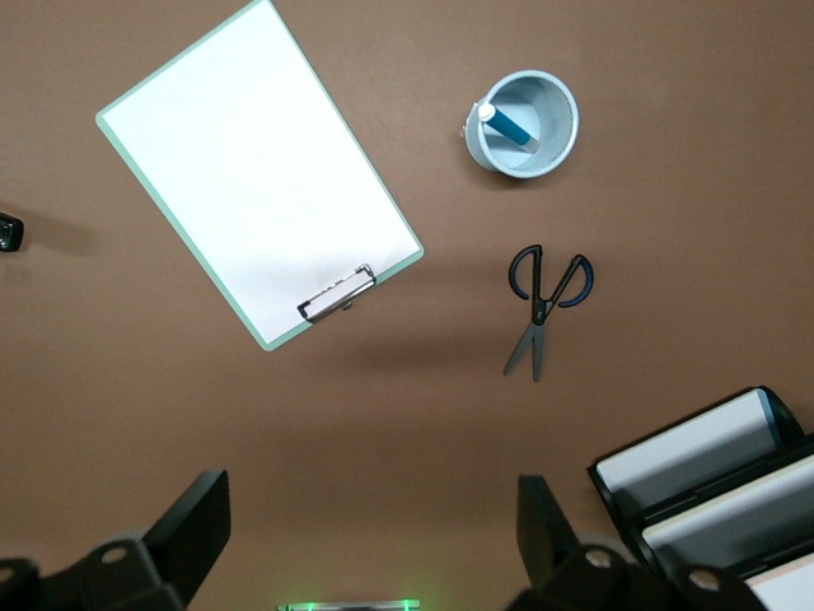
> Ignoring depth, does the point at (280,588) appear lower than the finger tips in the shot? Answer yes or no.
Yes.
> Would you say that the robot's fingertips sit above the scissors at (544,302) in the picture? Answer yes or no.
No.
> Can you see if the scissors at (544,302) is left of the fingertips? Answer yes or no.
no
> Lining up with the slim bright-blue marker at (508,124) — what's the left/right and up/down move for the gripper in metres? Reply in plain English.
In the wrist camera view, aligning the jaws with the slim bright-blue marker at (508,124) takes a move of 0.103 meters to the right and 0.192 meters up.
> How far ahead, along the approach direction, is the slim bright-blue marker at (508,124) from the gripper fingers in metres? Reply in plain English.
The approach-axis offset between the TCP and the slim bright-blue marker at (508,124) is 0.305 meters.
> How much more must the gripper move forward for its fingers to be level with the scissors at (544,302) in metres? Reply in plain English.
The approach depth from the fingertips to the scissors at (544,302) is about 0.408 meters.
